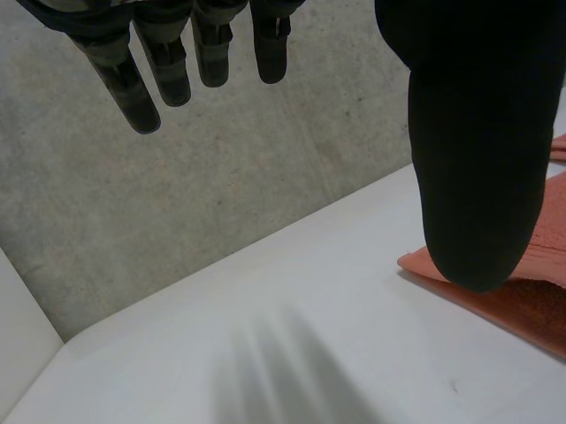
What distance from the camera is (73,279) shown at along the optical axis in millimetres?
616

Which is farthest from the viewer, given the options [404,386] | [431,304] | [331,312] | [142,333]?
[142,333]

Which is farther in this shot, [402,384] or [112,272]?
[112,272]

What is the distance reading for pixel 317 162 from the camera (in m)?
0.698

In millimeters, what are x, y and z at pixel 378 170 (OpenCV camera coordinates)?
(200, -93, 732)

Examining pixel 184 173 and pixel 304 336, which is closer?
pixel 304 336

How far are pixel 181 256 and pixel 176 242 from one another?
0.095ft

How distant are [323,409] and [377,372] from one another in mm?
42

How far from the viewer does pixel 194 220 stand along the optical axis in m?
0.654

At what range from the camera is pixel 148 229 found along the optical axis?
0.636 m

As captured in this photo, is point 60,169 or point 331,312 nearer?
point 331,312

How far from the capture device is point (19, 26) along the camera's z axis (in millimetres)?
552

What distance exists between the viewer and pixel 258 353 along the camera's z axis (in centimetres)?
30.3

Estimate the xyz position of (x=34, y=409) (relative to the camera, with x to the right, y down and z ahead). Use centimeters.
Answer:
(-28.7, 22.4, 39.6)

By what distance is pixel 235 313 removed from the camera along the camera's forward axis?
40.3cm

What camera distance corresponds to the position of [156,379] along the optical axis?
33.4 centimetres

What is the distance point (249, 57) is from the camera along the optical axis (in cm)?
64.2

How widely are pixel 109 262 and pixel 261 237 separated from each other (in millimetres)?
282

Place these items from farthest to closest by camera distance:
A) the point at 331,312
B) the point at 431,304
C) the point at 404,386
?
the point at 331,312 → the point at 431,304 → the point at 404,386

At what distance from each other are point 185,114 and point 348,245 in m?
0.383

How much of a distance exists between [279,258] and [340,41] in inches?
17.77

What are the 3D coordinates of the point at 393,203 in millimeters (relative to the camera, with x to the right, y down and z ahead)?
(175, -18, 550)

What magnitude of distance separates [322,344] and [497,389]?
13.0 centimetres
